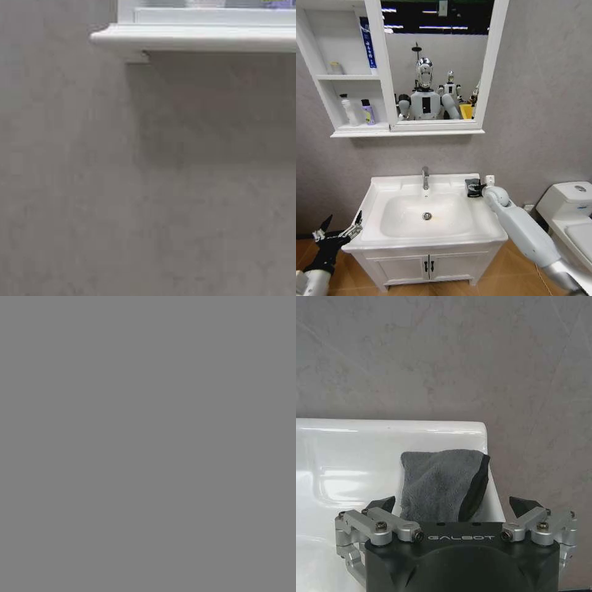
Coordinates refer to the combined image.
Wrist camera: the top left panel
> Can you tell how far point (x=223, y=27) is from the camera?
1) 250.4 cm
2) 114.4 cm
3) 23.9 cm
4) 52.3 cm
4) 52.3 cm
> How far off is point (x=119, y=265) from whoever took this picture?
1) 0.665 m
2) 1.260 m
1) 0.665 m
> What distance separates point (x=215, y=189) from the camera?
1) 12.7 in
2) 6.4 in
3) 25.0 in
3) 25.0 in
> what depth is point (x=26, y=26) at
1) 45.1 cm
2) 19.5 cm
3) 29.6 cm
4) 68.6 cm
4) 68.6 cm
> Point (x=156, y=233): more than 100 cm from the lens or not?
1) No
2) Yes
1) No
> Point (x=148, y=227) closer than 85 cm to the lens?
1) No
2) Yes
2) Yes
